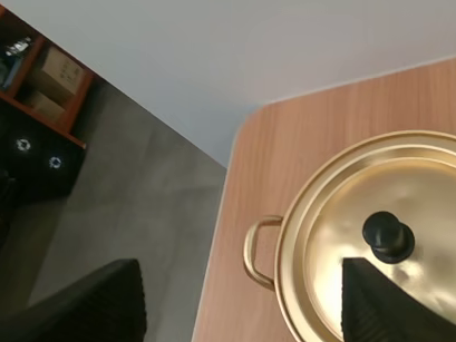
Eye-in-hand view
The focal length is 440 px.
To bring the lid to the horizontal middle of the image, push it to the left.
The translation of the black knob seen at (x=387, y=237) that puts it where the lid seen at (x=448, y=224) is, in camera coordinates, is 3.9 cm right, 0.6 cm up and 1.1 cm forward.
